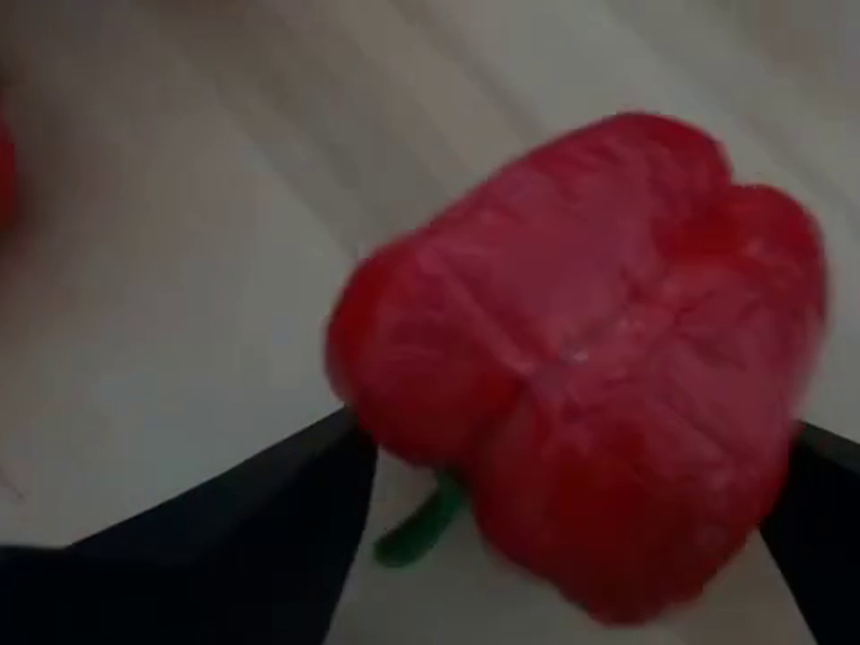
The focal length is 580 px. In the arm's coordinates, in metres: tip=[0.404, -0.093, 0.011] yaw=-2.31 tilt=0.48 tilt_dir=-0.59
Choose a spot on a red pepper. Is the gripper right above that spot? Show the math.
Red pepper: pixel (583, 359)
Spot straight below the gripper: (561, 426)
Gap right in the image ≈ 0.003 m
Gap up in the image ≈ 0.010 m
Image right, in the arm's axes = (cos(yaw), sin(yaw)) = (cos(-2.31), sin(-2.31)) = (-0.674, -0.739)
Image up, in the arm's axes = (-sin(yaw), cos(yaw)) = (0.739, -0.674)
Move = gap right × image right + gap up × image up = 0.003 × (-0.674, -0.739) + 0.010 × (0.739, -0.674) = (0.005, -0.009) m
New position = tip + move = (0.404, -0.093) + (0.005, -0.009) = (0.409, -0.102) m
Length of the move = √(0.005² + (-0.009)²) = 0.010 m
Lined up (within 0.02 m)? 0.010 < 0.02, so yes
